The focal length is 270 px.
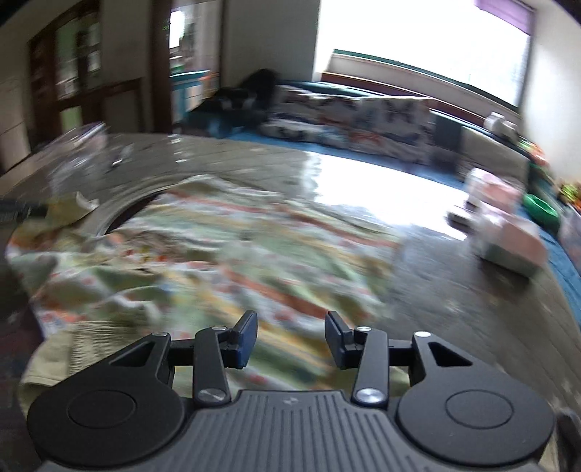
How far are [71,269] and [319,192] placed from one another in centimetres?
35.9

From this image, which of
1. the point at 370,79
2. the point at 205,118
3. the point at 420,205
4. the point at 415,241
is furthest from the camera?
the point at 370,79

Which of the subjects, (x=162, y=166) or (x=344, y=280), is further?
(x=162, y=166)

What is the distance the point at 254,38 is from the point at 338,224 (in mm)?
2119

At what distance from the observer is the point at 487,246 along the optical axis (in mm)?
305

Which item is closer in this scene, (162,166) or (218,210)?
(218,210)

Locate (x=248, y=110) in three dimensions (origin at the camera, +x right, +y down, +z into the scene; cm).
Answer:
(-24.9, -84.7, 144.6)

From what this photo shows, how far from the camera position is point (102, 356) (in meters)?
0.155

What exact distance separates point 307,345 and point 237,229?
0.175 m

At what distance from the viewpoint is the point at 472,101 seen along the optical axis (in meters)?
1.860

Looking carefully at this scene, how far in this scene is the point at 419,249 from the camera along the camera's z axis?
1.054ft

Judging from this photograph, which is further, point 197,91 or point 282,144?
point 197,91

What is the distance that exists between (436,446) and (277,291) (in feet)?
0.702

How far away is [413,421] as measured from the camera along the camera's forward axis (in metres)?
0.044

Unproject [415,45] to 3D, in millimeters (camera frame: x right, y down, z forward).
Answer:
(1230, -2019, 1854)

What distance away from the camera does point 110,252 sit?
26.5cm

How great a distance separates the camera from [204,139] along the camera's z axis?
583mm

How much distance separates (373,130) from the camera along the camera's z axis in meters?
1.631

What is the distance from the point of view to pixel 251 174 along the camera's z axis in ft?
1.456

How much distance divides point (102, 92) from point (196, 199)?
2543 millimetres

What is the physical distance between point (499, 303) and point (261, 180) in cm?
39.3

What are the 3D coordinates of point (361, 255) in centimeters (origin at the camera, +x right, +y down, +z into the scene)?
(7.8, 0.4, 29.1)

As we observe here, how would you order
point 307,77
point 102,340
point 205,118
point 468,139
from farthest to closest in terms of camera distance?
point 307,77, point 468,139, point 205,118, point 102,340
